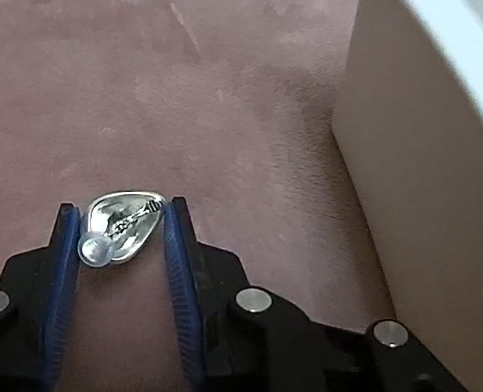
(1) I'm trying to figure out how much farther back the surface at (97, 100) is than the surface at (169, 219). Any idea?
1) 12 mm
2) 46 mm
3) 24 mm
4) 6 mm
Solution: 2) 46 mm
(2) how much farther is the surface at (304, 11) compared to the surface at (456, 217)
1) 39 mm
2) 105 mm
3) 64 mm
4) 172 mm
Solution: 2) 105 mm
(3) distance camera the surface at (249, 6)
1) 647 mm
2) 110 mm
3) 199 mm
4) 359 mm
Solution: 3) 199 mm
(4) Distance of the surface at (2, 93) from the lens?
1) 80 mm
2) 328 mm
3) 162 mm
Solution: 3) 162 mm
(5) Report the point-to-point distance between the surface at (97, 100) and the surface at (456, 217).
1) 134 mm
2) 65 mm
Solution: 1) 134 mm
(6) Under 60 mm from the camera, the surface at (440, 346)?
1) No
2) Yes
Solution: 1) No
